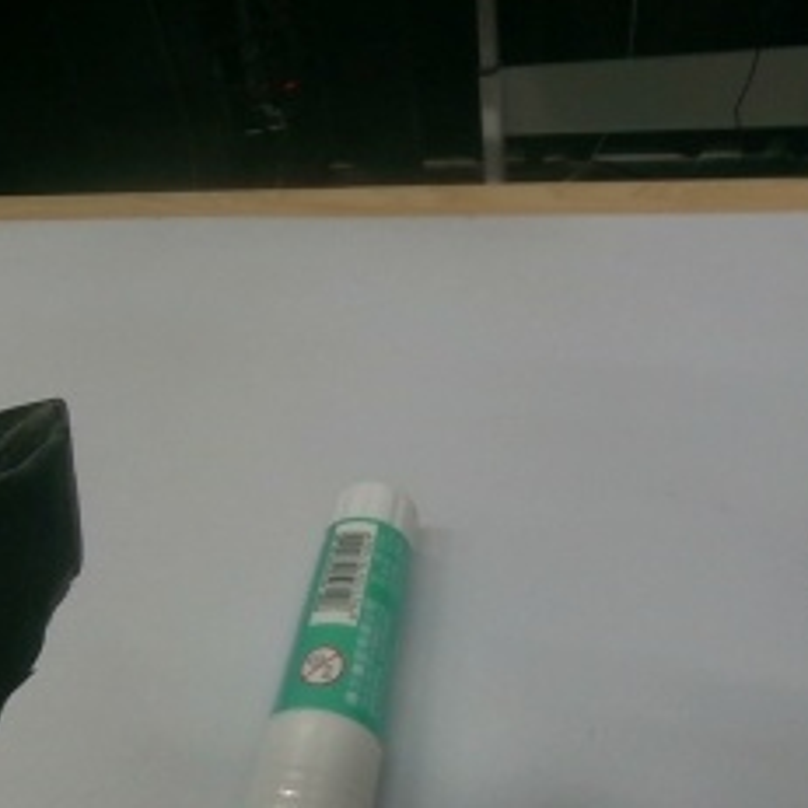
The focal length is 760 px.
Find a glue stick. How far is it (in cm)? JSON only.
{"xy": [327, 729], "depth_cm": 15.3}
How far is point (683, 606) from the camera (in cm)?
19.4
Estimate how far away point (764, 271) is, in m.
0.325
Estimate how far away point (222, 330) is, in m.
0.349
